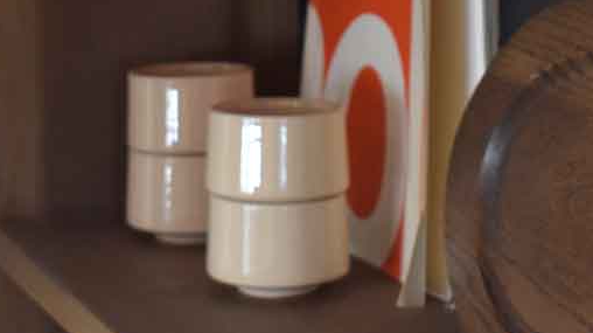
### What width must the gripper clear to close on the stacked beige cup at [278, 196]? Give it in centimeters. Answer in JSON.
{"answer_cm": 7.9}

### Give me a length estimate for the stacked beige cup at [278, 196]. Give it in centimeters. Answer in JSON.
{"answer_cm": 11.8}

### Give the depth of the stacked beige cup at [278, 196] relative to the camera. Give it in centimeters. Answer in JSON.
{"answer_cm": 178.1}

